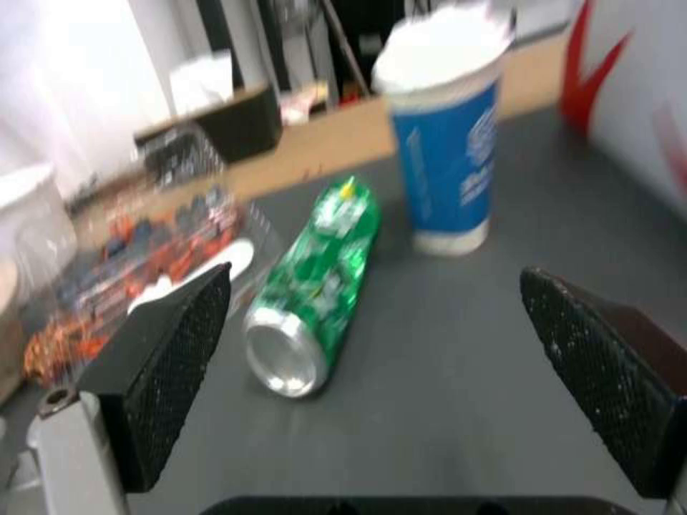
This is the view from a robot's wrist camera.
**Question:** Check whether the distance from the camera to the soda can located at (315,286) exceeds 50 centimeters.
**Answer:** No

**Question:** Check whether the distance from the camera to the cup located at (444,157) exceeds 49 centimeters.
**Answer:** No

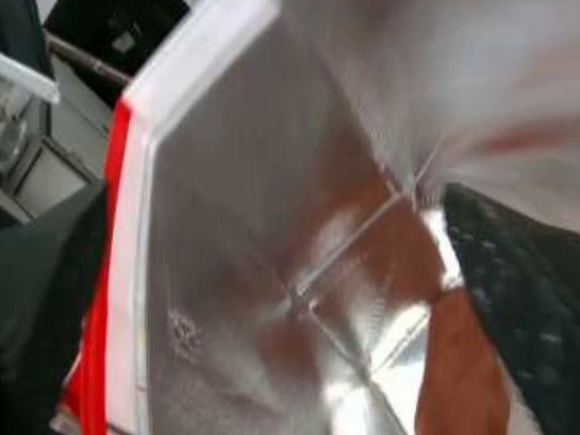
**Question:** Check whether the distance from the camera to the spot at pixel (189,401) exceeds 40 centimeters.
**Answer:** No

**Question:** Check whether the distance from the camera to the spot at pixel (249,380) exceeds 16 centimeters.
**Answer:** Yes

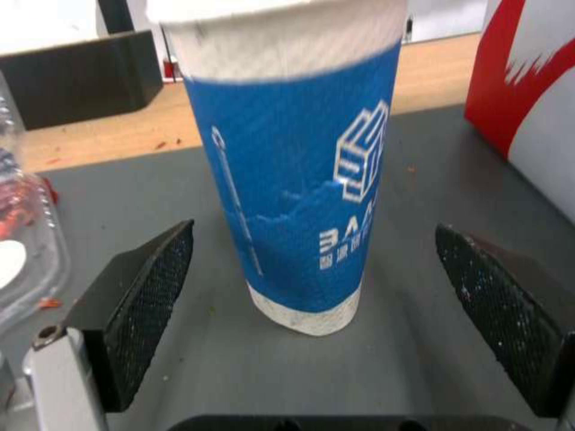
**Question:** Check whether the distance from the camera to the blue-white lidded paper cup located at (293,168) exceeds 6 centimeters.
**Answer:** Yes

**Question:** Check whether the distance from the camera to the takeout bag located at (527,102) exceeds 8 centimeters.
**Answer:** Yes

